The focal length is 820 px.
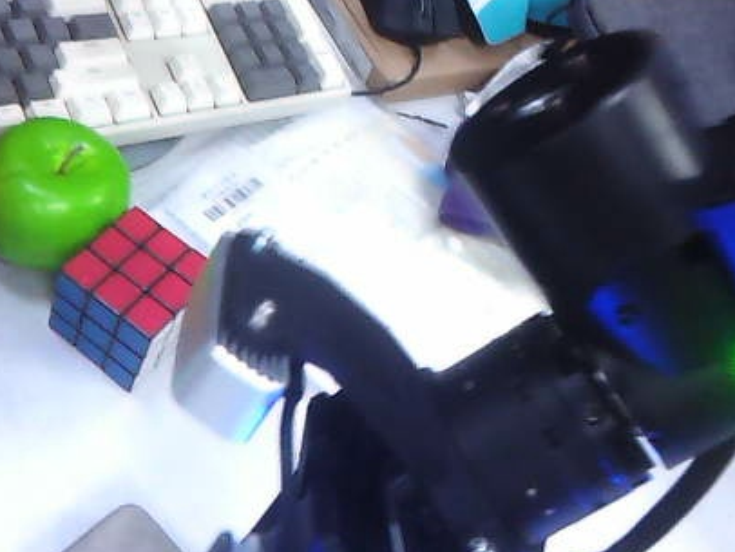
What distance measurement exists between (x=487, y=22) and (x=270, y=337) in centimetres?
50.3

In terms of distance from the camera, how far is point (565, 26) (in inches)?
26.93

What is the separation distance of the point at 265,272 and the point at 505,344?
0.079 meters

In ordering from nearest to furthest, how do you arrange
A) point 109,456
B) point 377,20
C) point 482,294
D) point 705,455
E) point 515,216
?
point 515,216 < point 705,455 < point 109,456 < point 482,294 < point 377,20

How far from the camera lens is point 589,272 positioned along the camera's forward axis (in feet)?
0.695

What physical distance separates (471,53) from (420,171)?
133 mm

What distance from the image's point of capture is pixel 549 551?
18.47 inches

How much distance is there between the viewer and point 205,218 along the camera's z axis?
495 mm

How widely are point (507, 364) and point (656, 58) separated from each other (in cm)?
9.5

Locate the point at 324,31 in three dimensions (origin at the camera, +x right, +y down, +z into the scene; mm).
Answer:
(-33, -194, 639)

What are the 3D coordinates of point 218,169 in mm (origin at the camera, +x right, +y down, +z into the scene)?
(-96, -68, 519)

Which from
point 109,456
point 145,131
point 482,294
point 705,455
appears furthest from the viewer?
point 482,294

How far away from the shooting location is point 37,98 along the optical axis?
0.454 metres

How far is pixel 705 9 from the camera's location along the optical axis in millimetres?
685

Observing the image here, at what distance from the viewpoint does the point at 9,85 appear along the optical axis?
0.448m

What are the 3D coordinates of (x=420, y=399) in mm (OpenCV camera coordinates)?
(15, 34, 234)

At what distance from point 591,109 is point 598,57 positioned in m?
0.032

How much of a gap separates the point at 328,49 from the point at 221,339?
1.340ft

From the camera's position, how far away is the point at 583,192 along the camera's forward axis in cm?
20.0

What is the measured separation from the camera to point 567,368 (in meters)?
0.236

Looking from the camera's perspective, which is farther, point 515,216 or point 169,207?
point 169,207

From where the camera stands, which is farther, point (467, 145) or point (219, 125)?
point (219, 125)
